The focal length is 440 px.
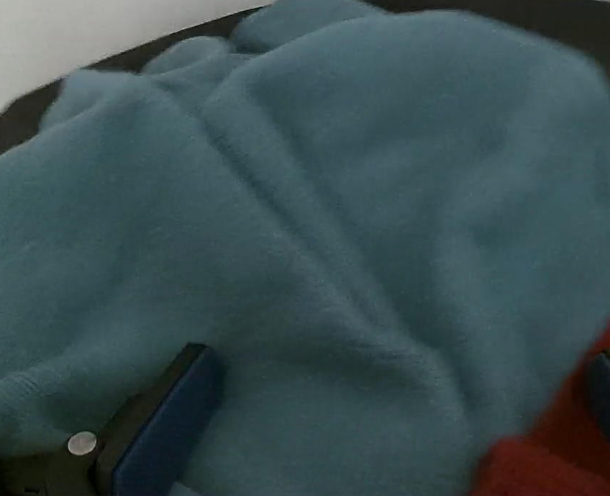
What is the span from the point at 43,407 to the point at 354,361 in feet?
0.29

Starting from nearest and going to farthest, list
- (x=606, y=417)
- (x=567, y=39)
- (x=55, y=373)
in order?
(x=606, y=417) < (x=55, y=373) < (x=567, y=39)

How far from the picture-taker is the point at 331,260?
0.11 meters

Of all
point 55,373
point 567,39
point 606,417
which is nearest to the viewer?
point 606,417

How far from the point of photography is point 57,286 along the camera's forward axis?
0.381 feet

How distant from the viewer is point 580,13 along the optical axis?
189mm

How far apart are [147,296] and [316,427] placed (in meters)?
0.06

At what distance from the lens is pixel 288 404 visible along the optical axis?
0.321 ft

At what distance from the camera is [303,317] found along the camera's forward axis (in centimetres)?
10.1

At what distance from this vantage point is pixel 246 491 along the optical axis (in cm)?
8.8

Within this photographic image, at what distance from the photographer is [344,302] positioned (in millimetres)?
100

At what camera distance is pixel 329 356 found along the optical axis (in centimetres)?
9.7

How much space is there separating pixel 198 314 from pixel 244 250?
21 millimetres

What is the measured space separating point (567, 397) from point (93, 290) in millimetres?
130

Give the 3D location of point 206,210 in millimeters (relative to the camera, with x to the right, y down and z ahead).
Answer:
(-26, -9, 113)

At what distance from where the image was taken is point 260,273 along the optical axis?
0.347ft

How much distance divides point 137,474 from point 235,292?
2.00 inches

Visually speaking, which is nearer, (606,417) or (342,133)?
(606,417)

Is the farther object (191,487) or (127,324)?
(127,324)

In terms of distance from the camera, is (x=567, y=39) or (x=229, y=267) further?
(x=567, y=39)

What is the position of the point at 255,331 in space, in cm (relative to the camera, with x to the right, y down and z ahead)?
(-1.3, 2.0, 10.6)

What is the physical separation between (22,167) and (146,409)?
0.09m

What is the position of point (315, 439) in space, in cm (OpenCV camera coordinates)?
(0.1, 4.3, 9.2)
